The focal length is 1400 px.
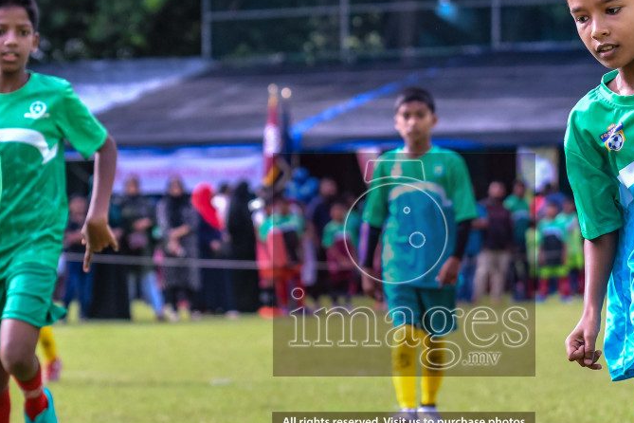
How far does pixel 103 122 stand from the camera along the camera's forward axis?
85.5 feet

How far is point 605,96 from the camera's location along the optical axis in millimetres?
4173

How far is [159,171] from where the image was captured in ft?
80.5

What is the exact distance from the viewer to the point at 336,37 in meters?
28.4

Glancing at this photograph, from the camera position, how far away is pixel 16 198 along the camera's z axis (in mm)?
6714

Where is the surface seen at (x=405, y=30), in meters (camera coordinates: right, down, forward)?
(1.75, -3.56, 27.98)

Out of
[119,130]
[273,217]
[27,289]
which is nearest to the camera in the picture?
[27,289]

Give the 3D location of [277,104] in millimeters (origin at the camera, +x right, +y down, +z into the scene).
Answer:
(-605, -1636, 21888)

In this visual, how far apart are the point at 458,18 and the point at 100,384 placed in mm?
16915

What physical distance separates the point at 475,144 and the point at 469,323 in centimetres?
773

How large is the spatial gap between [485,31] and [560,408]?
18375mm

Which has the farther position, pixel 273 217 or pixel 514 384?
pixel 273 217

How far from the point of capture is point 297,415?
32.8ft

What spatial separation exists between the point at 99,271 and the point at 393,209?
12766 mm

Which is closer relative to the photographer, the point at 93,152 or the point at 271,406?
the point at 93,152

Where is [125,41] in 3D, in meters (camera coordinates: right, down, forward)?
(-4.23, -3.75, 31.80)

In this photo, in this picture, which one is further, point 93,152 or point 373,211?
point 373,211

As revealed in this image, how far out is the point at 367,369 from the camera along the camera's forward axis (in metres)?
13.9

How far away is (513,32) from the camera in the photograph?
2761 centimetres

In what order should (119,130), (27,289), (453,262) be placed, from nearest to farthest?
1. (27,289)
2. (453,262)
3. (119,130)

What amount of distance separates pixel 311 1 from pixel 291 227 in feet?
31.2

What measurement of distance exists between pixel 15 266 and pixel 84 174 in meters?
18.6

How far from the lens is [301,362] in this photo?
14.8 meters
